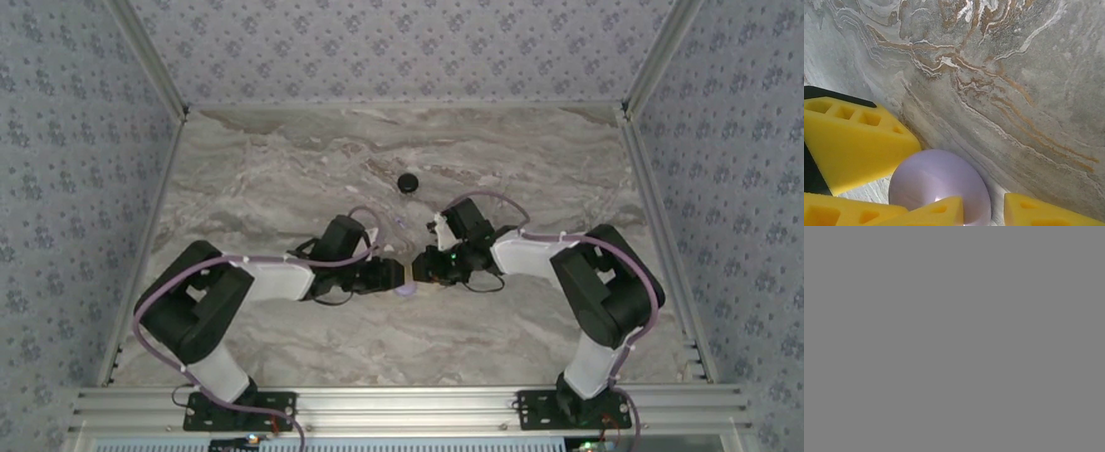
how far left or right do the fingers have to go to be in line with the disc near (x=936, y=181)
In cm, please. left 1.9
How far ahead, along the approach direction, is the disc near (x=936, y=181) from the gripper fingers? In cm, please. 0.9
